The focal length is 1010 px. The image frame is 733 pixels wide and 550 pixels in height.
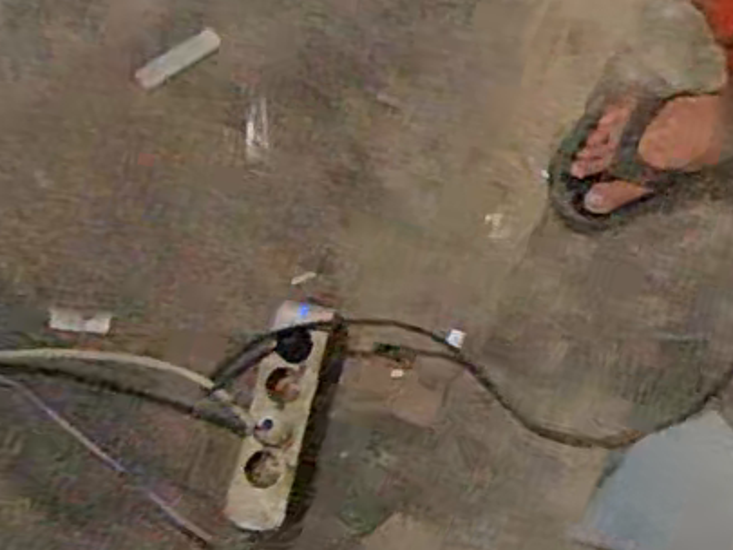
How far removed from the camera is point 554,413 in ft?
3.604

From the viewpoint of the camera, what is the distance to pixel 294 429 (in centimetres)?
110.4

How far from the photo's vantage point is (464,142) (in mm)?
1166

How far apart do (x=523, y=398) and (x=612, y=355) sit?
0.361 ft

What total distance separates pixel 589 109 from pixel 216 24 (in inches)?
19.18

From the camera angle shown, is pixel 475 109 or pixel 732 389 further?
pixel 475 109

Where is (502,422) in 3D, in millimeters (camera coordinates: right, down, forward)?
(149, 162, 1098)

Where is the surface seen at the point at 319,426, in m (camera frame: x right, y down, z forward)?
(-0.051, 0.166, 1.113)

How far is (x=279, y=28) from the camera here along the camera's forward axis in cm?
134.1

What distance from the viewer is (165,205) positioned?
1.235 m

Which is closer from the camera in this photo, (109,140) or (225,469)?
(225,469)

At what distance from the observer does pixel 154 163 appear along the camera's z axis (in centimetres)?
125.0

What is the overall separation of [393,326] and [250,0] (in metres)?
0.485

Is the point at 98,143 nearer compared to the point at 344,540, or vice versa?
the point at 344,540

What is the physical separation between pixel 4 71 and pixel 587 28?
666 mm

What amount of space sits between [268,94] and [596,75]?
42.1 centimetres

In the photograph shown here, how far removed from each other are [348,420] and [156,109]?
0.433 metres

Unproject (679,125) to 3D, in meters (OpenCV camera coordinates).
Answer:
(0.356, -0.171, 1.133)

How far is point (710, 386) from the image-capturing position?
1066 mm

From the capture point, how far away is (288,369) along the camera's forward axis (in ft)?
3.644

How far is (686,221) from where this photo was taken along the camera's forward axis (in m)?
1.106
